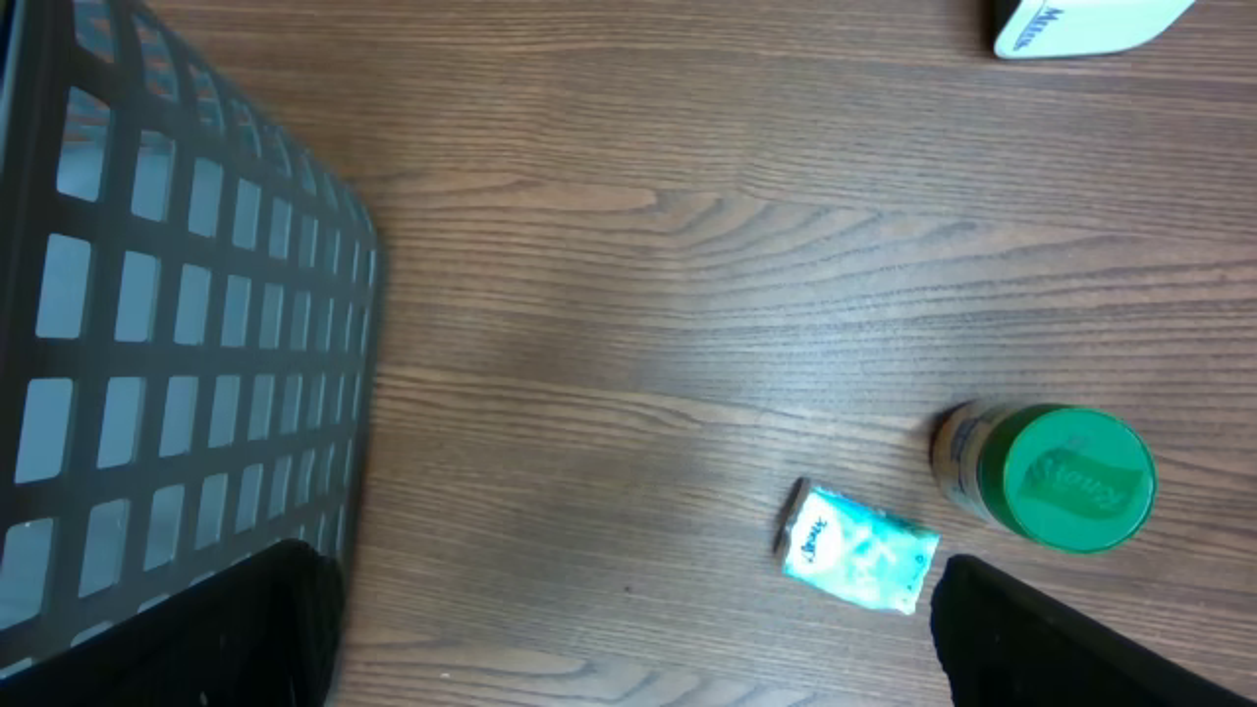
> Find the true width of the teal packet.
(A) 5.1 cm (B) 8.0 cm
A
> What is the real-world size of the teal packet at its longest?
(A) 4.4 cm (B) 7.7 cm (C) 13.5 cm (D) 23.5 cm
B
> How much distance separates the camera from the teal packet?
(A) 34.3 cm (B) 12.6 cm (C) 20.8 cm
A
